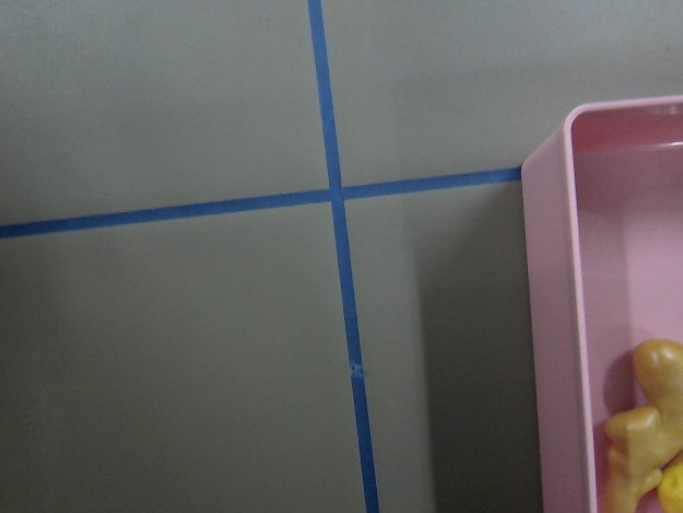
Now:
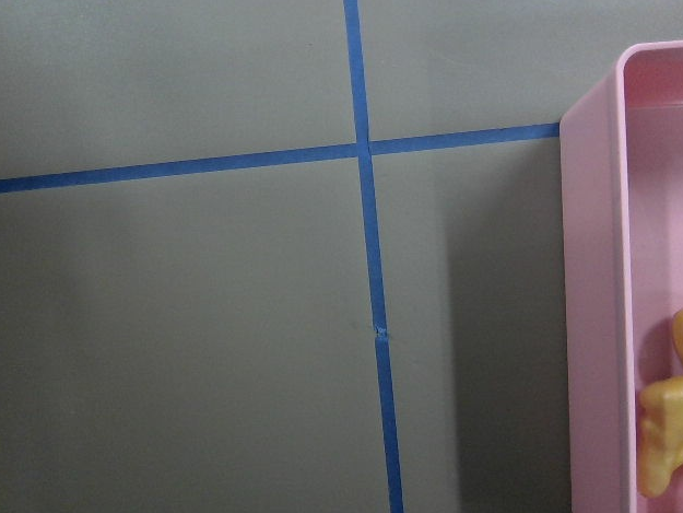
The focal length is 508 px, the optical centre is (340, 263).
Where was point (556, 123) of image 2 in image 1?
[518, 168]
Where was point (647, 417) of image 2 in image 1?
[612, 447]
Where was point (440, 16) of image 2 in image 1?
[407, 69]
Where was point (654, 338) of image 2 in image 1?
[617, 370]
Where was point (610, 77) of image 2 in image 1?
[560, 133]
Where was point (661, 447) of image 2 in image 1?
[627, 476]
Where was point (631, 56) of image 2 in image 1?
[577, 116]
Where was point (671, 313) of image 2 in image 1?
[632, 346]
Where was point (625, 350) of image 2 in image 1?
[582, 388]
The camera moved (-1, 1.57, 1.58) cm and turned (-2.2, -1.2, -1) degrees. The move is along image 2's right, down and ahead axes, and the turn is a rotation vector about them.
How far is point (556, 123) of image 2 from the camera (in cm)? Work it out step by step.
Match in image 1: (518, 168)
Lens distortion: small
Without the rotation = (518, 168) rotated by (2.2, 1.2, 1) degrees = (533, 150)
Shift in y = 150 - 123 = 27 px
Pixels from centre = 150 - 263 = -113 px
Depth = (focal length * move down - pixels from centre * move ahead) / shift = (508 * 1.57 - (-113) * 1.58) / 27 = (797.56 - (-178.54)) / 27 = 976.1 / 27 = 36.2 cm
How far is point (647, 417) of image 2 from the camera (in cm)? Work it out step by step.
Match in image 1: (612, 447)
Lens distortion: small
Without the rotation = (612, 447) rotated by (2.2, 1.2, 1) degrees = (619, 432)
Shift in x = 619 - 647 = -28 px
Pixels from centre = 619 - 340 = 279 px
Depth = (focal length * move right - pixels from centre * move ahead) / shift = (508 * (-1) - 279 * 1.58) / (-28) = (-508 - 440.82) / (-28) = -948.82 / (-28) = 33.9 cm
